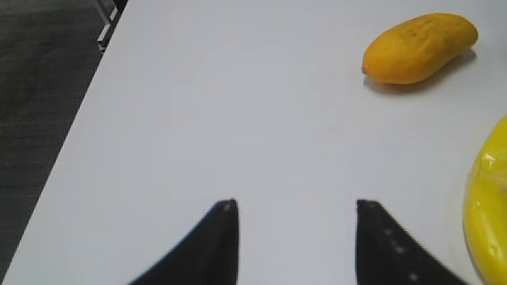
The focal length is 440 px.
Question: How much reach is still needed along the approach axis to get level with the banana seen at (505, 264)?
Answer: 12.5 cm

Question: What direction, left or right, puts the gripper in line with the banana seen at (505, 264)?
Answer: right

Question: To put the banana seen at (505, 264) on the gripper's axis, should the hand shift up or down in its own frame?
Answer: down

